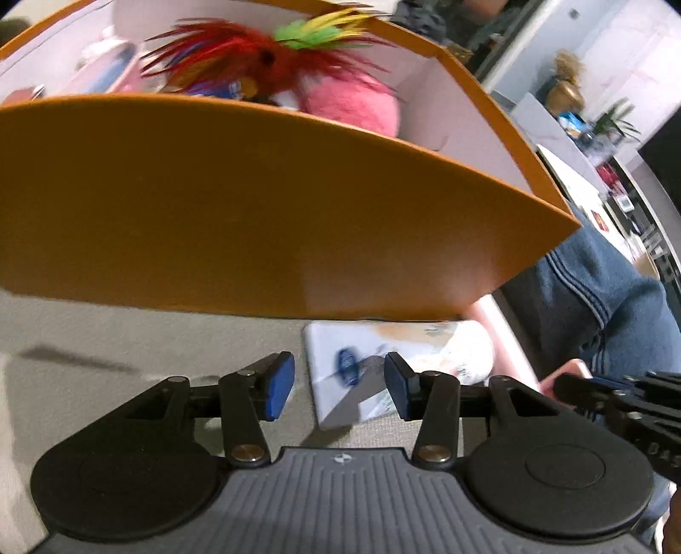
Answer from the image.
Comparing pixel (560, 65) and pixel (476, 367), the smaller distance from the camera belongs to pixel (476, 367).
Between pixel (287, 72) and pixel (393, 204), the lens is nearest to pixel (393, 204).
Measured from the camera, pixel (384, 336) is 158 mm away.
